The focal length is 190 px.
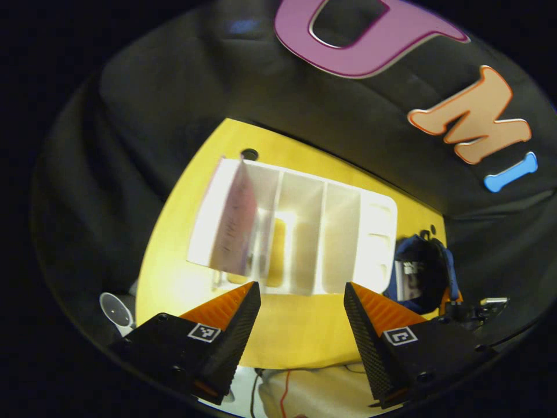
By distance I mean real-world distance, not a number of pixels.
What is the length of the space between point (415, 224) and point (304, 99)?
2.179ft

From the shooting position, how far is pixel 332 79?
270mm

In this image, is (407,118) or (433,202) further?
(433,202)

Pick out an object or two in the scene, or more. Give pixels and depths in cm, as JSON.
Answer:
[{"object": "white bookshelf", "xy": [313, 233], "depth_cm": 33.5}, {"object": "blue schoolbag", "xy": [419, 273], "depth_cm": 46.3}, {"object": "yellow table", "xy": [295, 336], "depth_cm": 36.3}]

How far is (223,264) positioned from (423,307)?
63.9 centimetres

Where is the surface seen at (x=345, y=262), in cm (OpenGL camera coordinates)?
(13.3, -12.3, -34.3)

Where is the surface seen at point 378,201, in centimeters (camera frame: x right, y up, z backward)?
(20.3, 1.8, -33.9)

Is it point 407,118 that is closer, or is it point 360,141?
point 407,118

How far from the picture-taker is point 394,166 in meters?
0.48

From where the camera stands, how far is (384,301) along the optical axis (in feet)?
0.32

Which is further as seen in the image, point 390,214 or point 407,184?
point 407,184

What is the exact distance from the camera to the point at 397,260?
1.548ft

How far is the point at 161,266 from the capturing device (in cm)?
34.3

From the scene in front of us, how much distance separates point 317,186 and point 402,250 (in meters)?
0.42

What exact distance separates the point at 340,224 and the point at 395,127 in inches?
11.71

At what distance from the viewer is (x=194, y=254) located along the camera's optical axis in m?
0.18

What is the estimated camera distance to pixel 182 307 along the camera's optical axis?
1.074 feet

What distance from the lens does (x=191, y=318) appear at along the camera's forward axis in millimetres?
82
